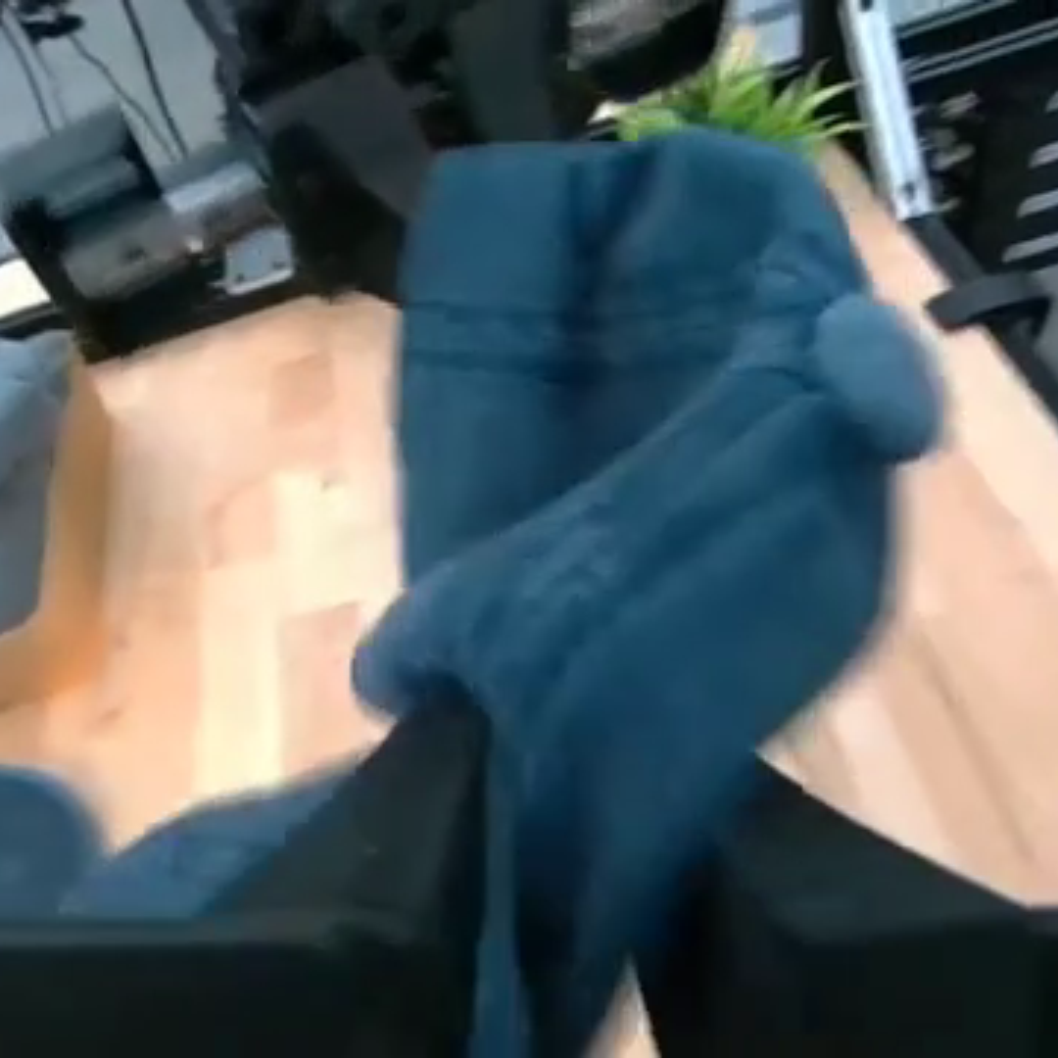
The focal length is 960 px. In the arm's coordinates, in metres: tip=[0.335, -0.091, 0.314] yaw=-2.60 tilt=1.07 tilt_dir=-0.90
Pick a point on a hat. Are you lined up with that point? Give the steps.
Hat: at (665, 504)
Spot straight below the gripper: (521, 705)
Gap right in the image: about 0.018 m
Gap up in the image: about 0.003 m
Image right, in the arm's axes = (cos(yaw), sin(yaw)) = (cos(-2.60), sin(-2.60)) = (-0.857, -0.516)
Image up, in the arm's axes = (-sin(yaw), cos(yaw)) = (0.516, -0.857)
Move = gap right * image right + gap up * image up = 0.018 * (-0.857, -0.516) + 0.003 * (0.516, -0.857) = (-0.014, -0.012) m
Goal = tip + move = (0.335, -0.091) + (-0.014, -0.012) = (0.321, -0.103) m
Distance to move = sqrt((-0.014)^2 + (-0.012)^2) = 0.018 m
Lined up (within 0.02 m)? 0.018 < 0.02, so yes
